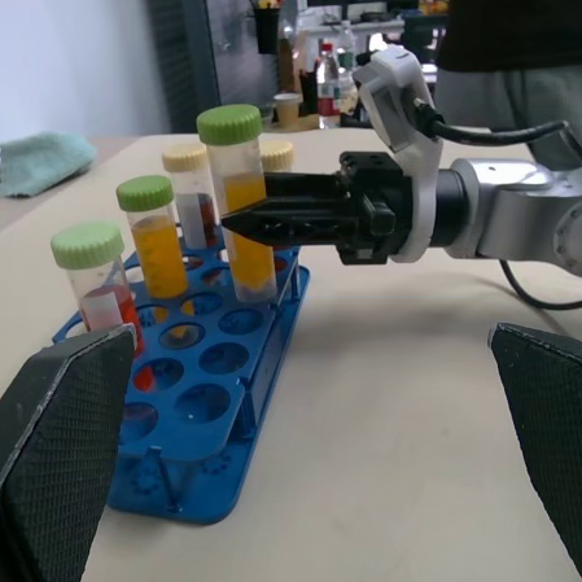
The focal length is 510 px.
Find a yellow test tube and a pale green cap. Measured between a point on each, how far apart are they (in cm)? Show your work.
Yellow test tube: pixel (230, 130), depth ~ 26.0 cm
Pale green cap: pixel (91, 244), depth ~ 24.4 cm
Gap across the image ~ 8.9 cm
Depth gap = 26.0 - 24.4 = 1.6 cm
Total distance = sqrt(gap across the image**2 + depth gap**2) = sqrt(8.9**2 + 1.6**2) = 9.0 cm
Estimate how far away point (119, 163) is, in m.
0.77
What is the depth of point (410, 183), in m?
0.29
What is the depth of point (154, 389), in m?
0.28
